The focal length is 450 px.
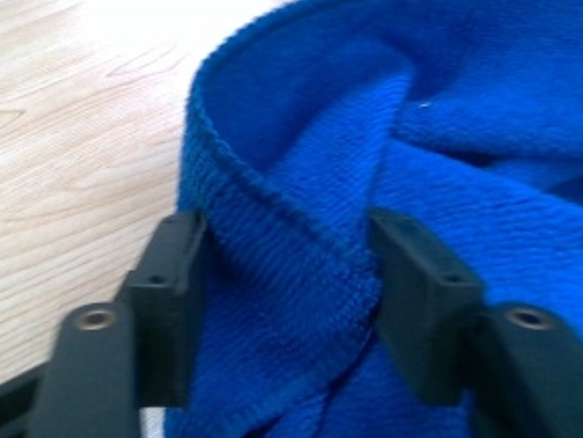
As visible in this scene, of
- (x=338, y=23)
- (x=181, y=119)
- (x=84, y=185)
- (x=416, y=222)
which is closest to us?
(x=416, y=222)

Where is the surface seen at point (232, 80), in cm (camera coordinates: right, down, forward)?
(-1.4, -3.2, 10.2)

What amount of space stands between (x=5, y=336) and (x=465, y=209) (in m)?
0.12

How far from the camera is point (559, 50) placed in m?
0.13

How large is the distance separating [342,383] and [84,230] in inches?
3.72

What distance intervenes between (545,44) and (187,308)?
0.12m

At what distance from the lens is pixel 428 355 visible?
7.5 cm

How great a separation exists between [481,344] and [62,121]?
0.16 metres

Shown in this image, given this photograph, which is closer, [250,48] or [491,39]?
[250,48]

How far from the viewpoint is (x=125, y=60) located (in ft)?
0.62

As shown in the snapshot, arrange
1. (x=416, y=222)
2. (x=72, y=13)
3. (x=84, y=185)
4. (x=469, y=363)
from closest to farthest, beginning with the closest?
(x=469, y=363) → (x=416, y=222) → (x=84, y=185) → (x=72, y=13)

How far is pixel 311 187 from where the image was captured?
0.11 metres

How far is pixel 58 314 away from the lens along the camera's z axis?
0.12 m

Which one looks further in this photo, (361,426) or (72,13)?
(72,13)

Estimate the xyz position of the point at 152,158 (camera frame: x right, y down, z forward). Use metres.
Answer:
(-0.051, -0.022, 0.156)

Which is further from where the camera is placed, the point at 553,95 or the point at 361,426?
the point at 553,95

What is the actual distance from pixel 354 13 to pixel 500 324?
0.300 ft

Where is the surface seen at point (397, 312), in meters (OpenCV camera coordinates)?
(0.019, 0.017, 0.084)

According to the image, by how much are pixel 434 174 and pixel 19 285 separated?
0.12 metres

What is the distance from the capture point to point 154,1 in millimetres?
218

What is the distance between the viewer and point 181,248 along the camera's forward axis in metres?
0.08

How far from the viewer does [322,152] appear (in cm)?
11.7

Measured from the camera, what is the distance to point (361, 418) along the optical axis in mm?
87
